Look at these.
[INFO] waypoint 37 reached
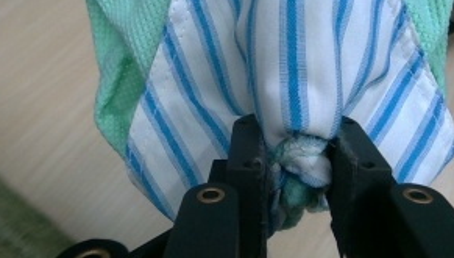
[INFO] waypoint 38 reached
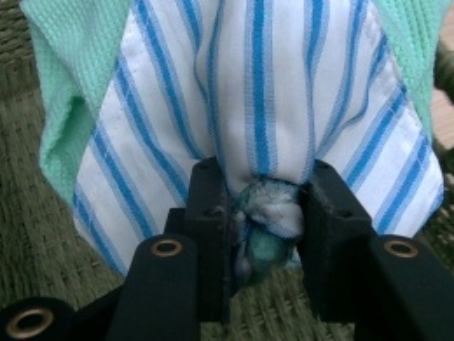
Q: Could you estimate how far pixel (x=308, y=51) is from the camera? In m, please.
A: 0.087
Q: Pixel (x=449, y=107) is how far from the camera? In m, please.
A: 0.300
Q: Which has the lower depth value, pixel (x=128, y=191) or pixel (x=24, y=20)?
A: pixel (x=128, y=191)
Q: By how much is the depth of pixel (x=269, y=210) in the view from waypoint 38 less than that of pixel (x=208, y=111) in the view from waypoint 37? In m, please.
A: 0.024
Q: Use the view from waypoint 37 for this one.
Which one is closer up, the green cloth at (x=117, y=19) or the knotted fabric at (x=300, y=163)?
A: knotted fabric
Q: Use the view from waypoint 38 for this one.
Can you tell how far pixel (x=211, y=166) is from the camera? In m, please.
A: 0.099
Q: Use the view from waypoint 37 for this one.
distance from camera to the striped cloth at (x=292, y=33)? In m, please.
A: 0.084
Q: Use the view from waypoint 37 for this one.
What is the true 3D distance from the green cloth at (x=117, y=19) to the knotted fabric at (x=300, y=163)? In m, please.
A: 0.078
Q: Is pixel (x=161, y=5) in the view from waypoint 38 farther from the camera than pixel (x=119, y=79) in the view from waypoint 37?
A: No
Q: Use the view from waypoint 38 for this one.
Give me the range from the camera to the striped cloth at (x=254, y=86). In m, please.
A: 0.085
